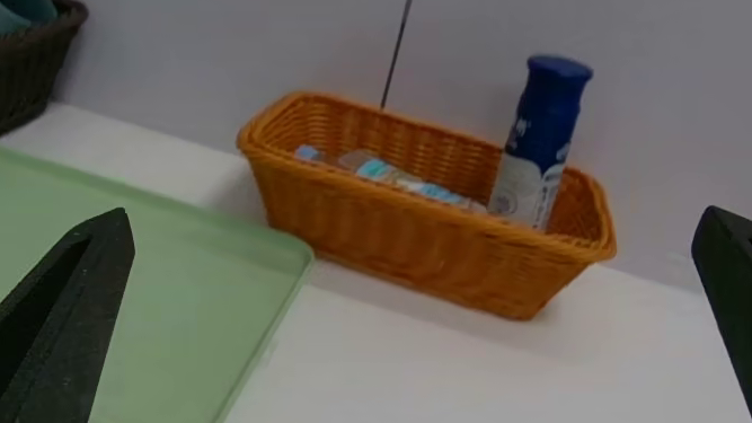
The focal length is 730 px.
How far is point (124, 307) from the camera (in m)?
0.47
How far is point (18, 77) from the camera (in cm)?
62.5
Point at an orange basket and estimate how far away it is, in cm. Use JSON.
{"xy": [494, 265], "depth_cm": 53.8}
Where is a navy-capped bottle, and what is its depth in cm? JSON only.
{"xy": [539, 141], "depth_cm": 54.8}
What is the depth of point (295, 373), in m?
0.45
